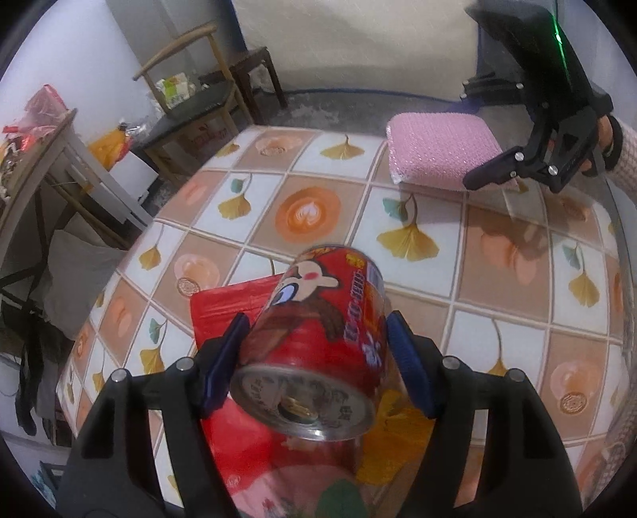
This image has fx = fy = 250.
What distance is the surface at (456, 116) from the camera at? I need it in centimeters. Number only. 17.7
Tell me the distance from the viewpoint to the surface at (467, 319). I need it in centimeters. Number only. 15.7
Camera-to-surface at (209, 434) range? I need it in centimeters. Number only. 14.9
